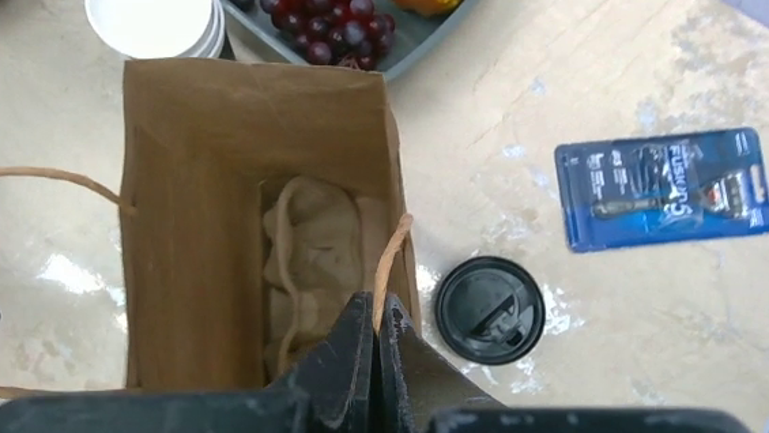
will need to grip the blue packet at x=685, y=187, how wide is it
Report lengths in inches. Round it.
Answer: Around 4 in
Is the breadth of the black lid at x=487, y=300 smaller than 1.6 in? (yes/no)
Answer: No
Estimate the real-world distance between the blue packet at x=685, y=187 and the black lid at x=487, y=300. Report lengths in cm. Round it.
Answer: Around 22 cm
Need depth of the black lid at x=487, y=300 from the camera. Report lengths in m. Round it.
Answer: Around 0.47 m
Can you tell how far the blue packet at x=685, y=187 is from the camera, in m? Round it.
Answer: Around 0.50 m
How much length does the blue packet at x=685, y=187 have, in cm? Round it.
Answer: Around 20 cm
